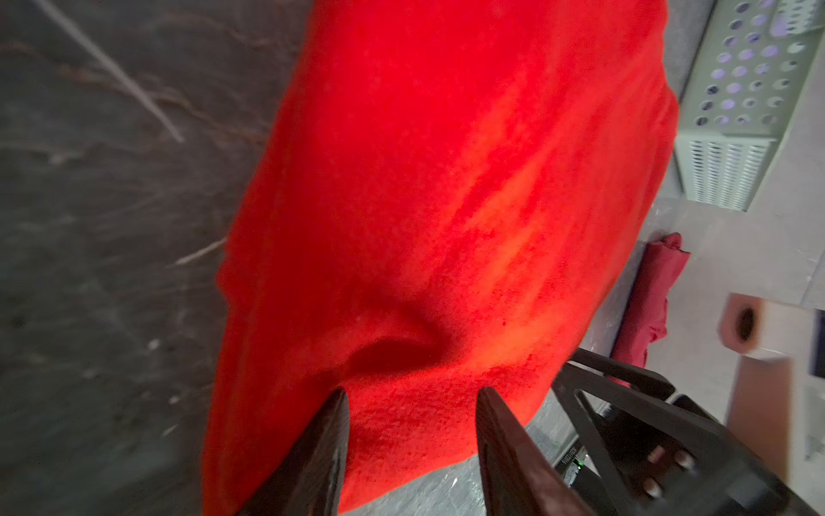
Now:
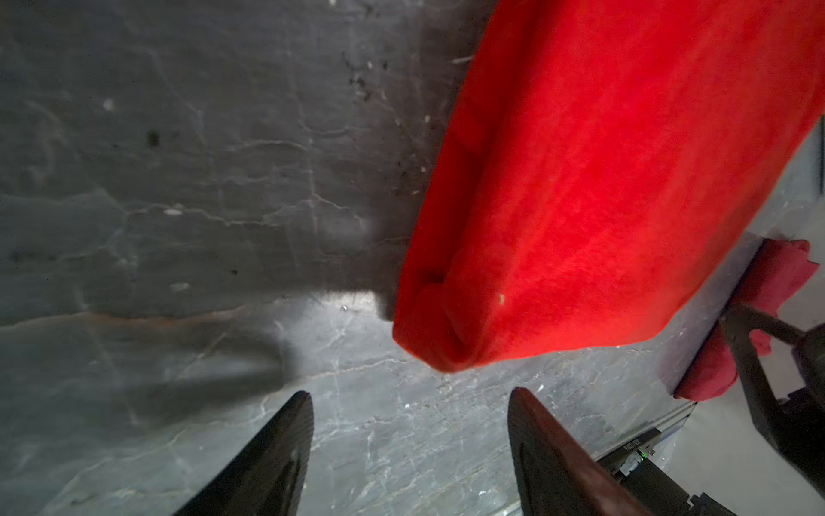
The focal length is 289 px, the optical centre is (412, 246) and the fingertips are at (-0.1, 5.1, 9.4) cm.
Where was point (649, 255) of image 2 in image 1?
[527, 346]
